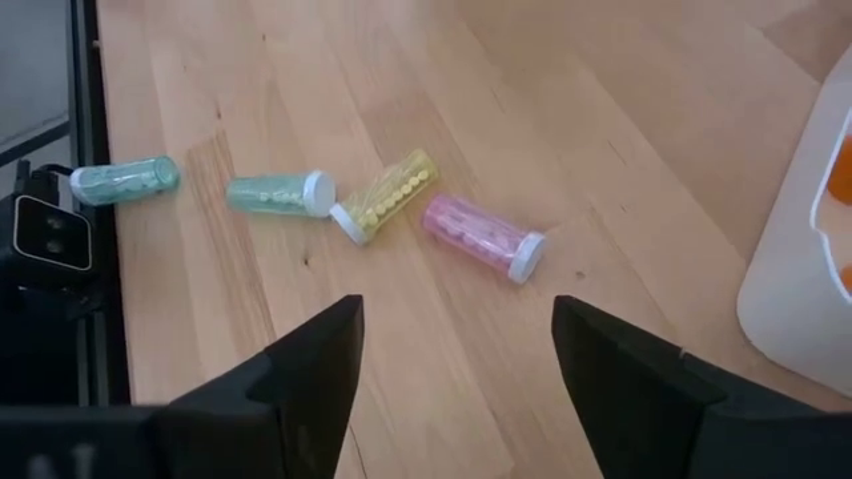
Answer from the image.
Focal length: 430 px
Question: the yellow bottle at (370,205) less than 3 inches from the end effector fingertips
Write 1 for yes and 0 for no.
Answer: 0

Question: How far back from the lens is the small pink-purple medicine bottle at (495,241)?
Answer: 8.6 inches

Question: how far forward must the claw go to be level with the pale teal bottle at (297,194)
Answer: 5.7 inches

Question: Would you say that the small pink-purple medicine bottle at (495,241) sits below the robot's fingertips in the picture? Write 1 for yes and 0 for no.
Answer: 0

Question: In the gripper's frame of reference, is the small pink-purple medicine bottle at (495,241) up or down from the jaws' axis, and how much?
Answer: down by 0.8 inches

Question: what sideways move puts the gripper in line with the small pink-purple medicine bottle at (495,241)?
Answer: right by 1.0 inches

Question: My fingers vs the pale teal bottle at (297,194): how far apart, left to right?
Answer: left by 3.3 inches

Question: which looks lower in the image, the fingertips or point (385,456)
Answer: point (385,456)

